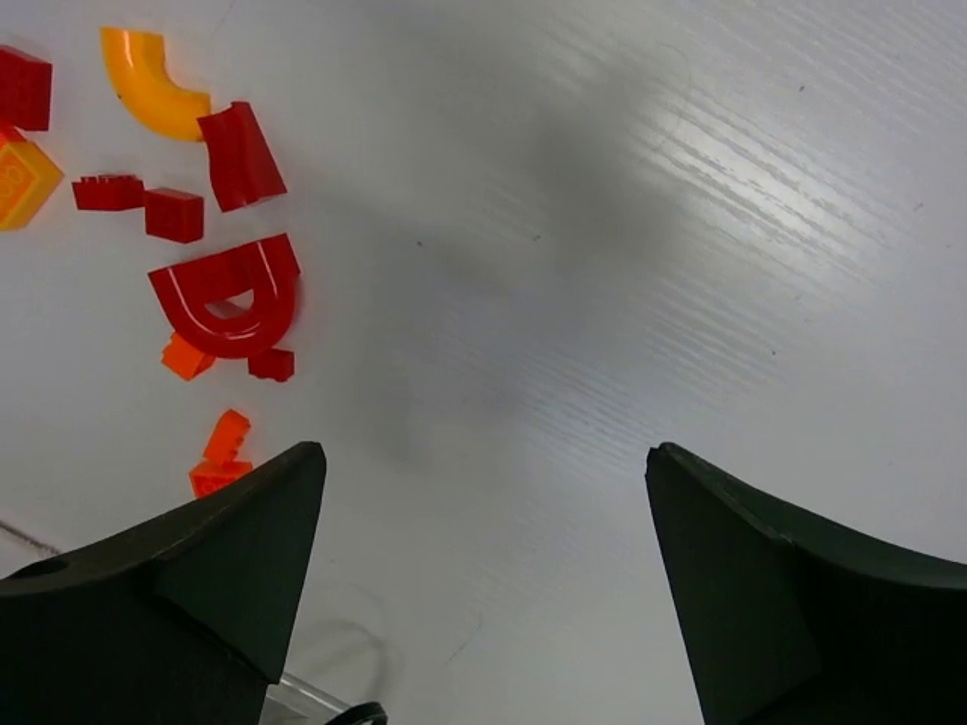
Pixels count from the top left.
Q1. If pixel rows were numbered from the bottom of the photo upward, which of the red cube at [173, 212] or the orange curved plastic brick at [233, 426] would sit on a higher-numbered row?
(A) the orange curved plastic brick
(B) the red cube
A1. B

Q2. If the ratio of the length of the red cube at [173, 212] to the length of the red curved lego at [260, 268] were reported as greater than 1, would that be an error?
(A) no
(B) yes
A2. B

Q3. Which of the orange curved plastic brick at [233, 426] or the red cube at [173, 212] leaves more empty space between itself and the top of the image?
(A) the orange curved plastic brick
(B) the red cube
A3. A

Q4. Which direction of camera yaw, right or left, would bring the orange curved plastic brick at [233, 426] closer to the middle of the image?
(A) left
(B) right
A4. A

